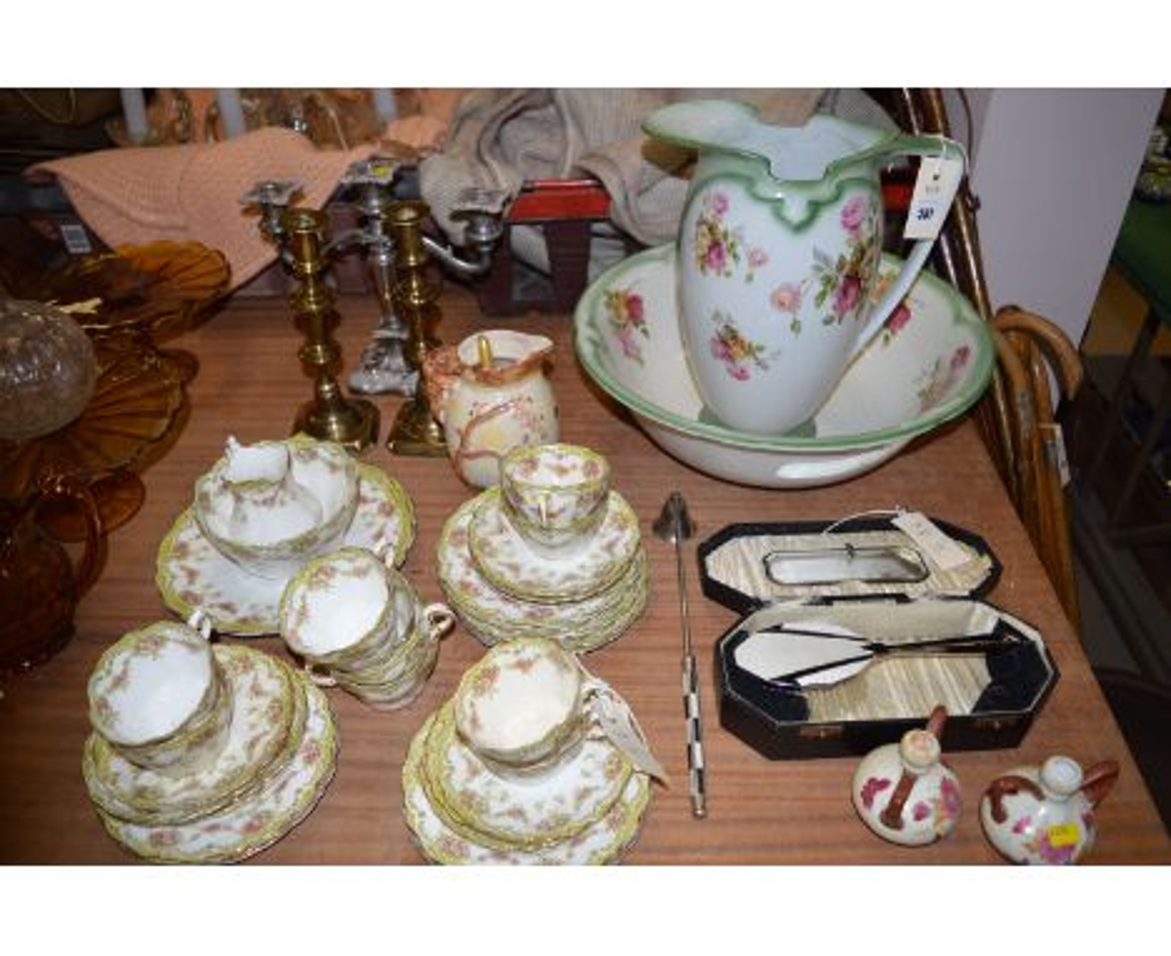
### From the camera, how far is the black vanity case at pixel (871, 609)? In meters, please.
1.064 meters

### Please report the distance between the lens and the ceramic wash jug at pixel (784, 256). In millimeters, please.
1063 millimeters

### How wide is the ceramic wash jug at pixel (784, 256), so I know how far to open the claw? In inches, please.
9.9 inches

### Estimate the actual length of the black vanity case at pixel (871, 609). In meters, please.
0.287 meters

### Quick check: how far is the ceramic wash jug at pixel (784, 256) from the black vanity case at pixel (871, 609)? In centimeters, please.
28.7 centimeters

